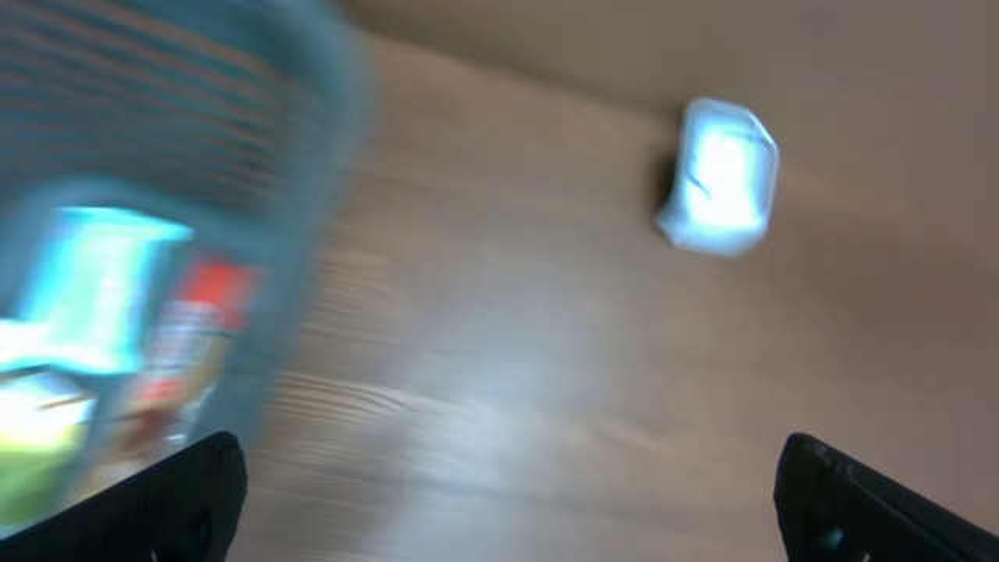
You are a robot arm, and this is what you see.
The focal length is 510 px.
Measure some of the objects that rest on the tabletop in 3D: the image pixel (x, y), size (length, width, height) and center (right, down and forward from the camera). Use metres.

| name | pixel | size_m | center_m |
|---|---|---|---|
| white plastic packet | [720, 202] | [0.148, 0.103, 0.090] | [0.238, -0.112, 0.556] |

